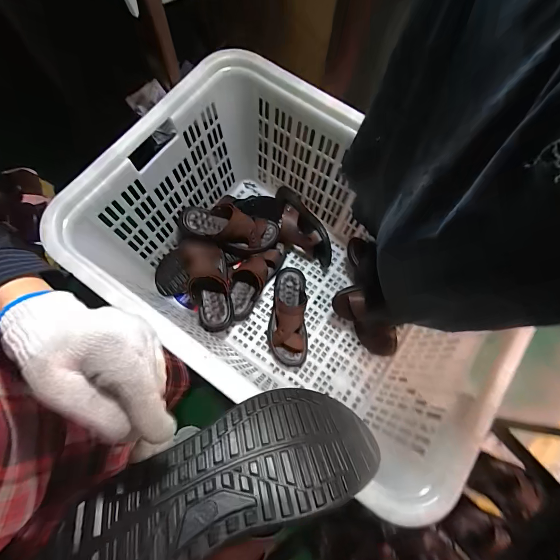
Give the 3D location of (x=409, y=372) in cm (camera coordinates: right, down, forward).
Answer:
(32.4, 23.0, 78.5)

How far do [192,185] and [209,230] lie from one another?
133mm

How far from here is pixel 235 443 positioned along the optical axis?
29.0cm

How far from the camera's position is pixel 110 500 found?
25.5 centimetres

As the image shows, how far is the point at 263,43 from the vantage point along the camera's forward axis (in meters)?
1.002

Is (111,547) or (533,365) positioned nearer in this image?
(111,547)

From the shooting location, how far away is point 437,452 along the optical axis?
0.517 metres

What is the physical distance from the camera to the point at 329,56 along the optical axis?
1030 mm

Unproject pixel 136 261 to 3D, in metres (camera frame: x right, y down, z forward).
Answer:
(-0.387, -0.050, 0.850)

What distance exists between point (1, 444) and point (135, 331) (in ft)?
0.396

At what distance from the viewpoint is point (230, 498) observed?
259 mm

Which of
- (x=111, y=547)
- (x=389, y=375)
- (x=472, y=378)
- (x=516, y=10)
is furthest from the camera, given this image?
(x=389, y=375)

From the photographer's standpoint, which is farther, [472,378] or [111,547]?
[472,378]

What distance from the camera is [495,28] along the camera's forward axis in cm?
29.3

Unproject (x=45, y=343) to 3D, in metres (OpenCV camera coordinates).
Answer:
(-0.164, 0.045, 0.221)

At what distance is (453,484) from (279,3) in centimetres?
111.3

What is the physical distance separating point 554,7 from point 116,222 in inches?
29.63

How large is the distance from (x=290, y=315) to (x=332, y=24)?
830 millimetres

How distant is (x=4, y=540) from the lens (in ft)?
0.757

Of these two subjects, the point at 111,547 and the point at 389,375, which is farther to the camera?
the point at 389,375

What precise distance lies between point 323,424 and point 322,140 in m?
0.654

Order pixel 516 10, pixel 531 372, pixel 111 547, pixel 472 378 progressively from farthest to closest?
1. pixel 531 372
2. pixel 472 378
3. pixel 516 10
4. pixel 111 547

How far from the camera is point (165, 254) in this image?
97.4cm
